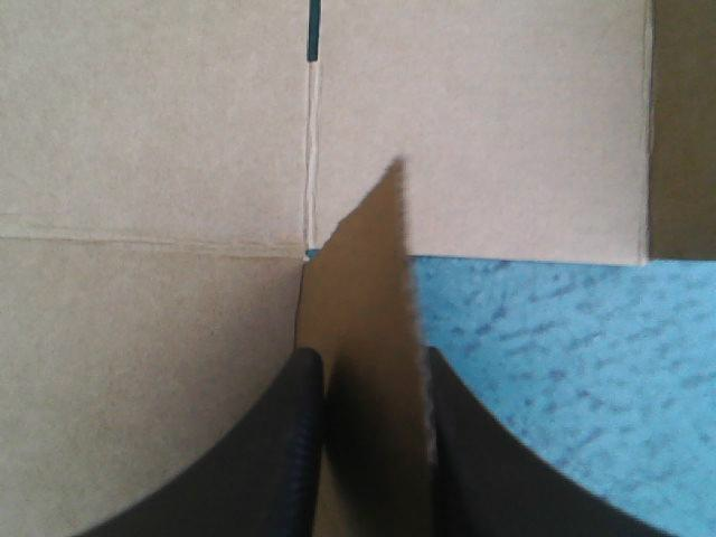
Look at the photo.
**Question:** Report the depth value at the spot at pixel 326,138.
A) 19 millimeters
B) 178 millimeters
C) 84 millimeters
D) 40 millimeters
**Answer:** B

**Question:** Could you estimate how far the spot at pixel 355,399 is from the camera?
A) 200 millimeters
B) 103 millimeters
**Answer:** B

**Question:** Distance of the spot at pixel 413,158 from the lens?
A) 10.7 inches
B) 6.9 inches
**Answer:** B

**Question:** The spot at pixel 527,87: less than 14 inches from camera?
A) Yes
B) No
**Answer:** A

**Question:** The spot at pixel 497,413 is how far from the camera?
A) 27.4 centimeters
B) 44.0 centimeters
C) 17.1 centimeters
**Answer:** C

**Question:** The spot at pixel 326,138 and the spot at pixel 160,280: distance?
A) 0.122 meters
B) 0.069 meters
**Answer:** B

